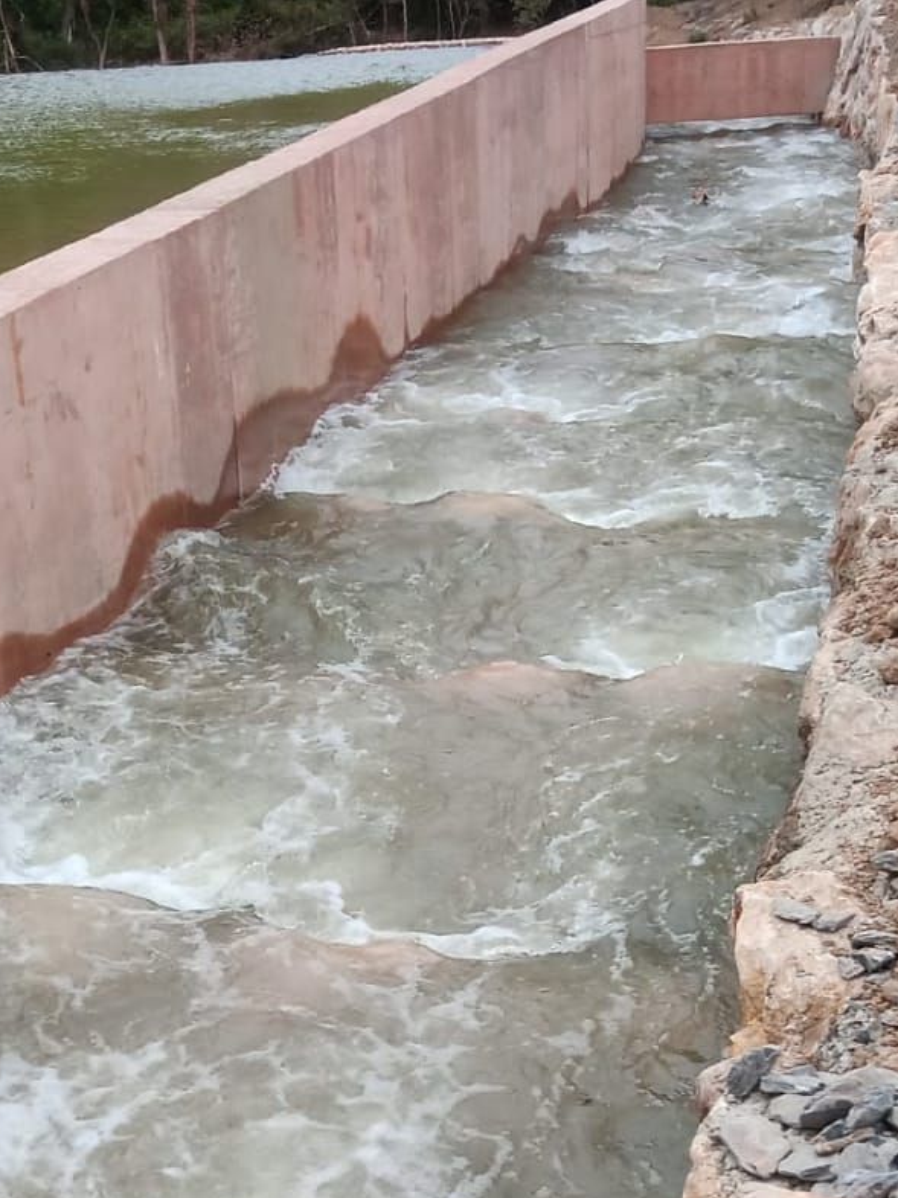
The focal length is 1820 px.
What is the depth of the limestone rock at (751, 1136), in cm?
348.4
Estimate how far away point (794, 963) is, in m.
4.027
